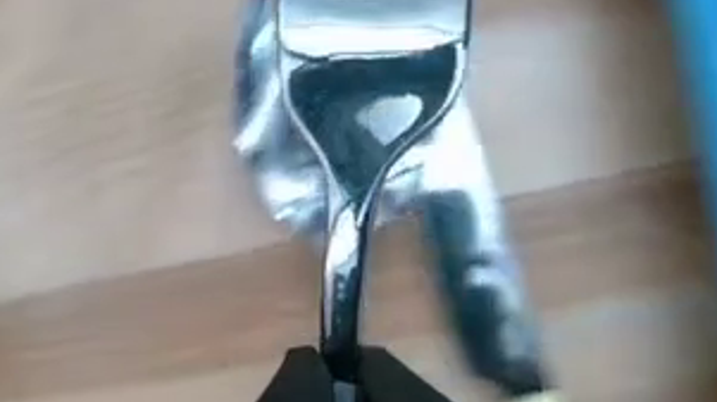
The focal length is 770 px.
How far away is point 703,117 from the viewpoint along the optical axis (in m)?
0.17

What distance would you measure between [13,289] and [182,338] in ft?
0.14

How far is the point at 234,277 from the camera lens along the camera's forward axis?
17.7cm

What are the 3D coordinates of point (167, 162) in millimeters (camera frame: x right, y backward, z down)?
(-45, -178, -9)

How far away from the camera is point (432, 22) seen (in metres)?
0.12

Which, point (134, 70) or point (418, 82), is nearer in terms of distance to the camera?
point (418, 82)

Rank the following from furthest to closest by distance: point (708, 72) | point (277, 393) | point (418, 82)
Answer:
1. point (708, 72)
2. point (418, 82)
3. point (277, 393)

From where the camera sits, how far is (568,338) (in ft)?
0.57

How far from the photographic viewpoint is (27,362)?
17.6 centimetres

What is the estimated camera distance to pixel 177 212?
0.584ft

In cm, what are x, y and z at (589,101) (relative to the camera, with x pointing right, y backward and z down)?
(5.0, -17.8, -2.2)

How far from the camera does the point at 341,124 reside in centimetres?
11.5

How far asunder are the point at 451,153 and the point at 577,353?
0.05m

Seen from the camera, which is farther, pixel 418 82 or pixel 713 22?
pixel 713 22

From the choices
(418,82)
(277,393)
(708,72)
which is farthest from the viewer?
(708,72)

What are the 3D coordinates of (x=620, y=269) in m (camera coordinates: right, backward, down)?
(0.056, -0.176, 0.015)

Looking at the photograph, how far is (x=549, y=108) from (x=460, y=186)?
2.6 cm

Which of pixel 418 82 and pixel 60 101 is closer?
pixel 418 82

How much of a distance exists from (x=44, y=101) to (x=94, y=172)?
0.070 ft

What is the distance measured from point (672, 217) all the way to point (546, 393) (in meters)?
0.05

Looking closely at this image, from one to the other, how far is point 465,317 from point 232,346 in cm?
5.4

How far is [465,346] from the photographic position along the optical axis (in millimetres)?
175

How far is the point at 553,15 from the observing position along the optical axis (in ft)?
0.59
